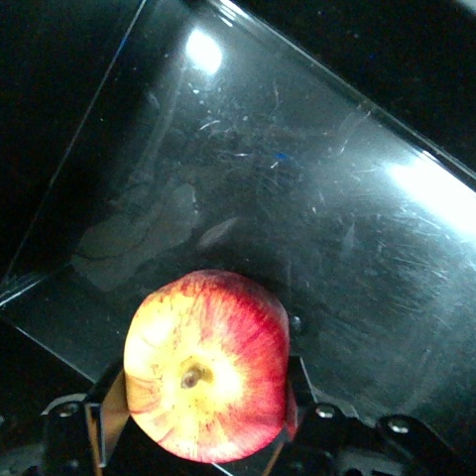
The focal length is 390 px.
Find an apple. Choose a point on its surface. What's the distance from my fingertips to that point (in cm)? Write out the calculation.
Where the fingertips would meet: at (207, 387), depth ≈ 16.4 cm
Apple: at (206, 344), depth ≈ 13.3 cm
Forward = object depth - fingertip depth = 13.3 - 16.4 = -3.1 cm
Right of the fingertips ≈ 0.2 cm
Down from the fingertips ≈ -2.7 cm
Distance = sqrt(forward^2 + right^2 + down^2) = sqrt((-3.1)^2 + 0.2^2 + (-2.7)^2) = 4.1 cm
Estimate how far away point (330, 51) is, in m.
0.154
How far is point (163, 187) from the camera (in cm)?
20.0
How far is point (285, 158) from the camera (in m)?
0.185
